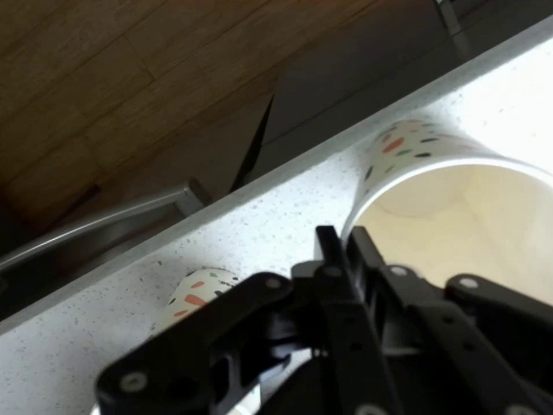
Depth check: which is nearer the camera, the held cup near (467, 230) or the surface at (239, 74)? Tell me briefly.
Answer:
The held cup near (467, 230) is nearer.
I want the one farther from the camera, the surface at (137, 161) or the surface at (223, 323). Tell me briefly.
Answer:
The more distant is the surface at (137, 161).
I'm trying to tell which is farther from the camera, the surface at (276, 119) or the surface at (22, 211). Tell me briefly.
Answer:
The surface at (22, 211) is farther.
